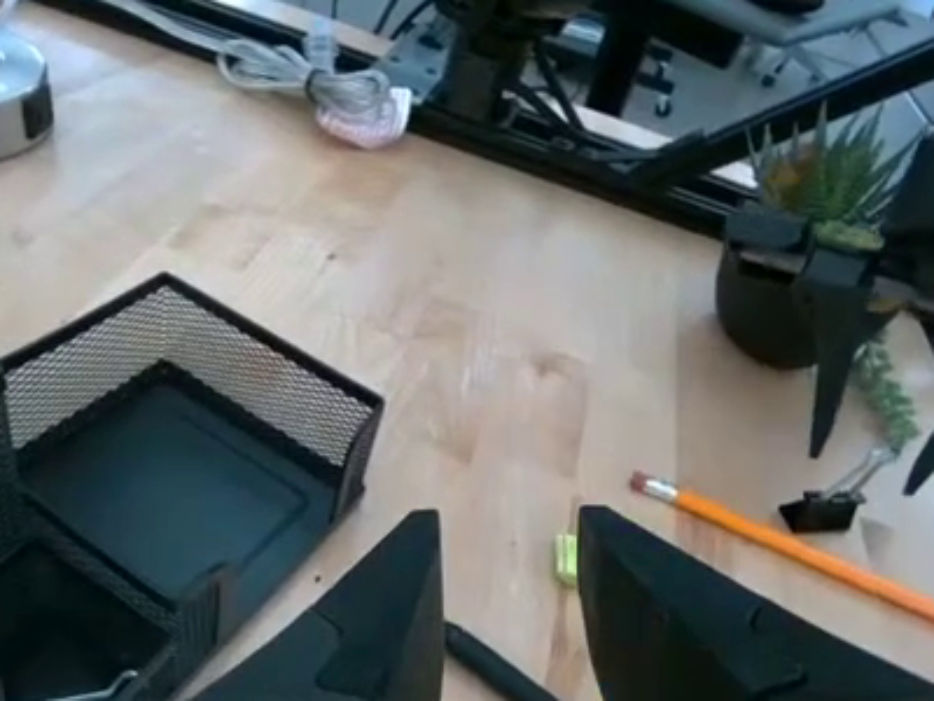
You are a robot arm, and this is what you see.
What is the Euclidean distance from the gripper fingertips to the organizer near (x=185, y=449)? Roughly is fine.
About 21 cm
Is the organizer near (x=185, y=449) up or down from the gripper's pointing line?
Down
